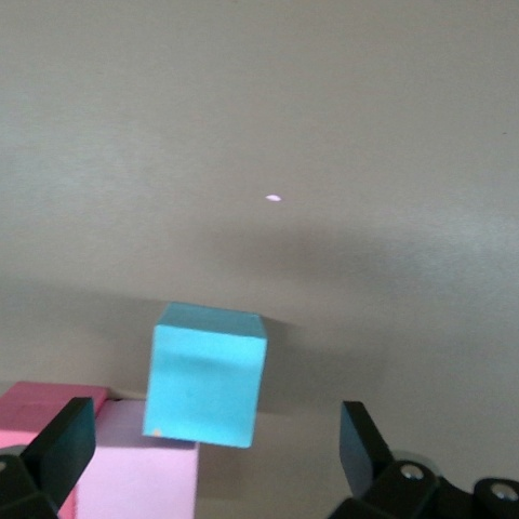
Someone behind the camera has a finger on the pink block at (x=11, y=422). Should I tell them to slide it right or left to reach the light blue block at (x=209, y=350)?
right
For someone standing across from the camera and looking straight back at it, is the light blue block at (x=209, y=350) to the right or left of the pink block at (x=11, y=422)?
left
